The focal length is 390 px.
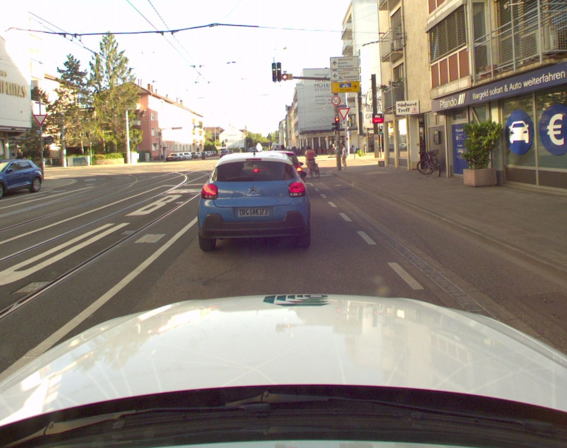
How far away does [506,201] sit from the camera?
8489 millimetres

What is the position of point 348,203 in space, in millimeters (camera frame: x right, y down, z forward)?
(1803, -586, 10875)

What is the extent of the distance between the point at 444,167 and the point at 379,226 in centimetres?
902

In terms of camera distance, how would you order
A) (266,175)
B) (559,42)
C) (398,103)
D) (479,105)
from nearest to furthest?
(266,175) → (559,42) → (479,105) → (398,103)

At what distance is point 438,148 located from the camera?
15611mm

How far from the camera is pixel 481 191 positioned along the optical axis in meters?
10.2

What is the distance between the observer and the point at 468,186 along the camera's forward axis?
11.5 m

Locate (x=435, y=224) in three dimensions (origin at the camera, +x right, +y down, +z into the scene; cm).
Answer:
(289, -3, 751)

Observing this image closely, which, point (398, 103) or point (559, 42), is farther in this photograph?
point (398, 103)

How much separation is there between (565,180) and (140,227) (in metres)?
9.45

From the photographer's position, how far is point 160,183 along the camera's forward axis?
18672mm

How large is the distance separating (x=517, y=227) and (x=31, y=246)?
8083mm

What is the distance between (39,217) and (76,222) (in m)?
1.66

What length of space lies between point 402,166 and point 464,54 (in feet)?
29.6

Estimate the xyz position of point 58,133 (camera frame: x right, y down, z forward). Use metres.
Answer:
(-33.85, -13.66, 58.48)

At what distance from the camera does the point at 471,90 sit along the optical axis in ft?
37.0

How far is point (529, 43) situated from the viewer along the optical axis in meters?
8.38

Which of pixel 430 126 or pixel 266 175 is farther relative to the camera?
pixel 430 126

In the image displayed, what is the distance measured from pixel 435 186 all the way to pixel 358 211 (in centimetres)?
380

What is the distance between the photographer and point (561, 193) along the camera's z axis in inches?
352

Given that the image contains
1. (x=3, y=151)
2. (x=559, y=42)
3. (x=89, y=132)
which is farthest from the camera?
(x=89, y=132)

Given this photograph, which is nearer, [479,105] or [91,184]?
[479,105]

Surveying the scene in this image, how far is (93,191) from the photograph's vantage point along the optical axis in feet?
53.1
